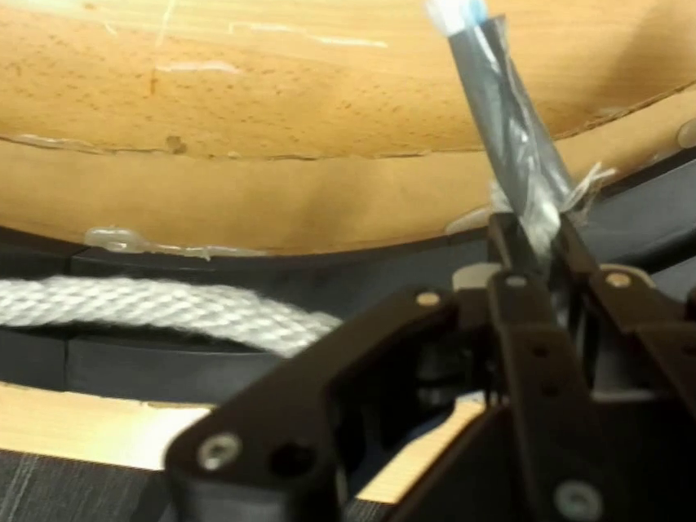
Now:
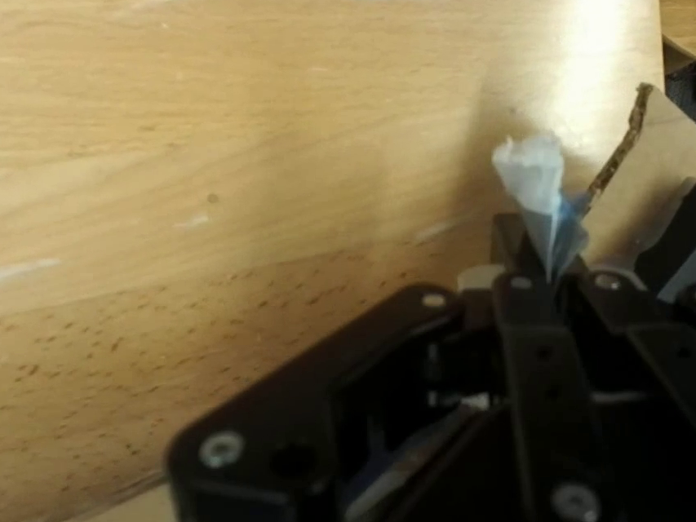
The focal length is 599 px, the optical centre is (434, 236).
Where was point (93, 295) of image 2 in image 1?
[395, 72]
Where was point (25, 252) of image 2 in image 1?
[371, 32]
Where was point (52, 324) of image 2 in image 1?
[368, 80]
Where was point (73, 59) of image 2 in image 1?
out of view
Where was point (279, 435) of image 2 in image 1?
on the gripper
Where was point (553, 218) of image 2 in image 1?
moved
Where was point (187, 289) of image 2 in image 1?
[447, 88]
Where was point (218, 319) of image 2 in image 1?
[457, 115]
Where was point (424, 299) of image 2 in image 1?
on the gripper
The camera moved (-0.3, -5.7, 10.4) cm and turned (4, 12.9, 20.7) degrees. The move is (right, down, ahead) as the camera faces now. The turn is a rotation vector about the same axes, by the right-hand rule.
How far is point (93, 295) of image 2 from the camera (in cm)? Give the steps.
Same point in image 1: (395, 72)
Lens distortion: small
Corrected for the turn = (395, 72) rotated by (-4, -12.9, -20.7) degrees = (209, 158)
Parallax in y = 158 - 295 = -137 px
Pixels from centre = 158 - 236 = -78 px
Depth = (focal length · move down - pixels from centre · move ahead) / parallax = (599 · (-5.7) - (-78) · 10.4) / (-137) = (-3414.3 - (-811.2)) / (-137) = -2603.1 / (-137) = 19.0 cm
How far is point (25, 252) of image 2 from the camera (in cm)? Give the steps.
Same point in image 1: (371, 32)
Lens distortion: small
Corrected for the turn = (371, 32) rotated by (-4, -12.9, -20.7) degrees = (169, 127)
Parallax in x = 169 - 25 = 144 px
Pixels from centre = 169 - 434 = -265 px
Depth = (focal length · move right - pixels from centre · move ahead) / parallax = (599 · (-0.3) - (-265) · 10.4) / 144 = (-179.7 - (-2756)) / 144 = 2576.3 / 144 = 17.9 cm
